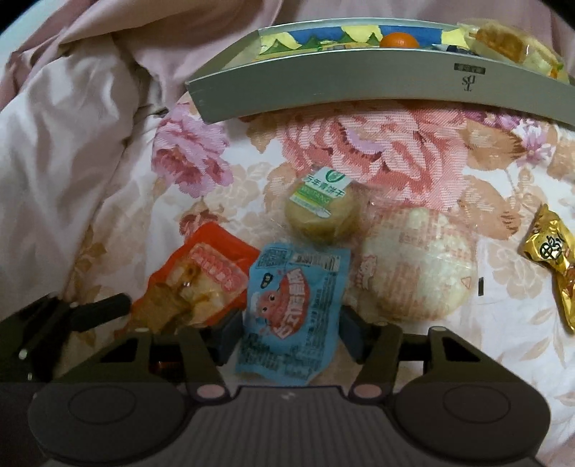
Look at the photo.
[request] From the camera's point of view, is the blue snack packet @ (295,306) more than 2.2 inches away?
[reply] yes
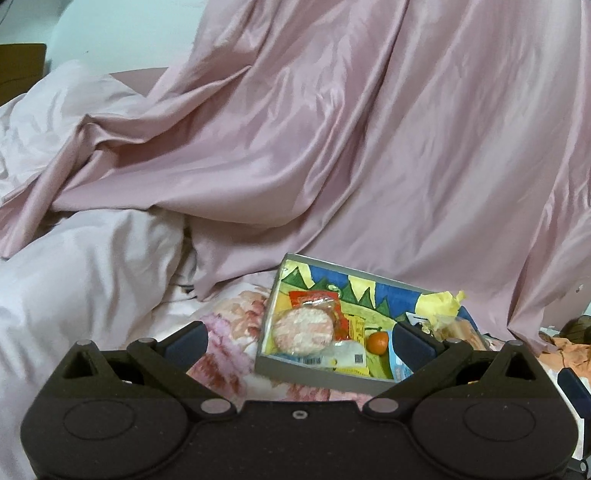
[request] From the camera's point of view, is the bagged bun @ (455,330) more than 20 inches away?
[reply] no
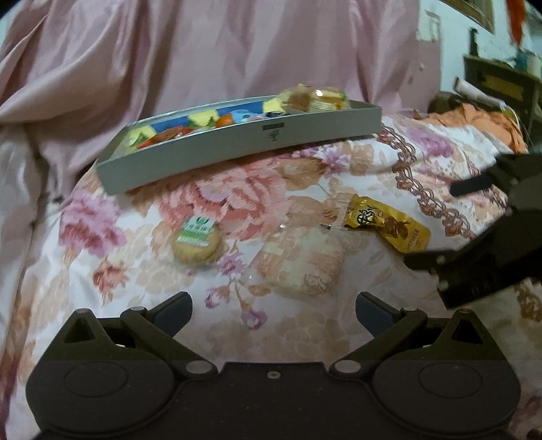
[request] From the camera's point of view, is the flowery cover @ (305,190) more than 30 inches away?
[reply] no
